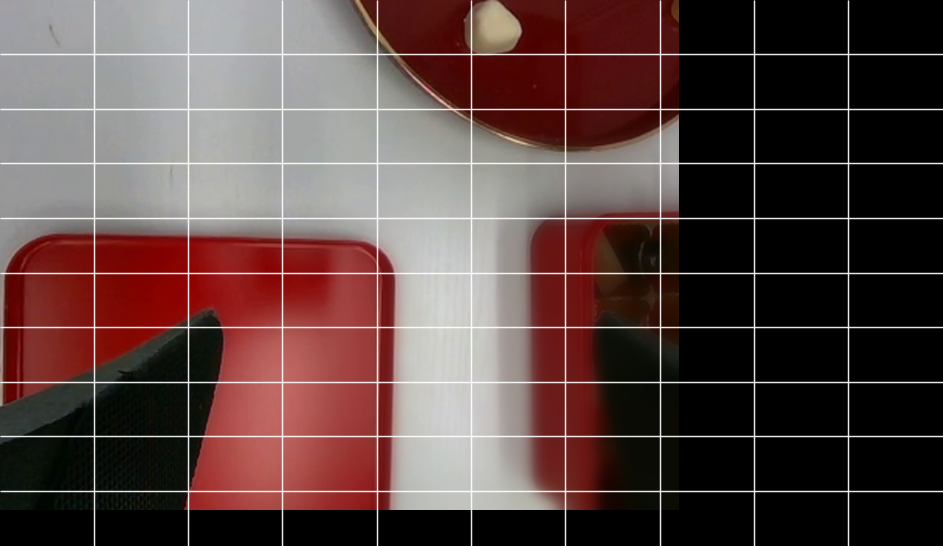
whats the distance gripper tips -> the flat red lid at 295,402 19.8cm
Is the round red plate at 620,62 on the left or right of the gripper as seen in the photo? Right
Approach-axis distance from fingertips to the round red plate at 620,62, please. 26.1cm
